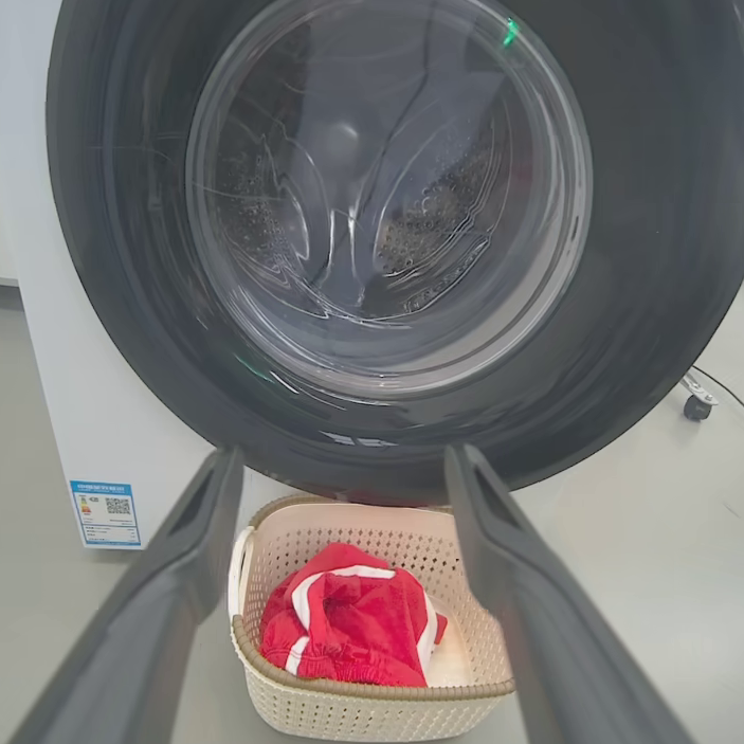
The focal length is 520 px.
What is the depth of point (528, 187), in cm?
42.1
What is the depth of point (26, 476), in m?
0.705
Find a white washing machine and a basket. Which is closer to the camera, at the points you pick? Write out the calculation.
White washing machine: at (384, 213), depth: about 45.0 cm
Basket: at (328, 710), depth: about 39.0 cm
Comparison: 39.0 < 45.0
Closer to the camera: basket
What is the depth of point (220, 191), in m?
0.419
